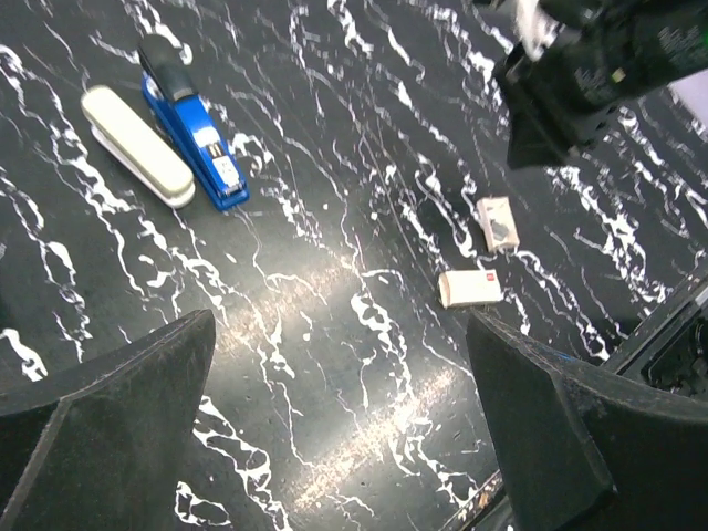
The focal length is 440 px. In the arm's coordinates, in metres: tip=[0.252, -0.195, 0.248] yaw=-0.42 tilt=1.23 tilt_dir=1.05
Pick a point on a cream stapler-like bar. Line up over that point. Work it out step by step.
Cream stapler-like bar: pixel (118, 129)
Spot straight below the gripper: (269, 380)
Error right in the image ≈ -0.136 m
Error up in the image ≈ 0.184 m
Image right, in the arm's axes = (cos(yaw), sin(yaw)) = (cos(-0.42), sin(-0.42)) = (0.913, -0.408)
Image up, in the arm's axes = (-sin(yaw), cos(yaw)) = (0.408, 0.913)
Move = error right · image right + error up · image up = -0.136 · (0.913, -0.408) + 0.184 · (0.408, 0.913) = (-0.049, 0.223) m
New position = tip + move = (0.252, -0.195) + (-0.049, 0.223) = (0.203, 0.028) m
Distance to move = √((-0.049)² + 0.223²) = 0.228 m
Lined up before the move (within 0.02 m)? 0.228 ≥ 0.02, so no
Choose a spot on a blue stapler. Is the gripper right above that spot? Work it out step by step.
Blue stapler: pixel (170, 93)
Spot straight below the gripper: (269, 380)
Error right in the image ≈ -0.101 m
Error up in the image ≈ 0.222 m
Image right, in the arm's axes = (cos(yaw), sin(yaw)) = (cos(-0.42), sin(-0.42)) = (0.913, -0.408)
Image up, in the arm's axes = (-sin(yaw), cos(yaw)) = (0.408, 0.913)
Move = error right · image right + error up · image up = -0.101 · (0.913, -0.408) + 0.222 · (0.408, 0.913) = (-0.002, 0.244) m
New position = tip + move = (0.252, -0.195) + (-0.002, 0.244) = (0.250, 0.049) m
Distance to move = √((-0.002)² + 0.244²) = 0.244 m
Lined up (within 0.02 m)? 0.244 ≥ 0.02, so no
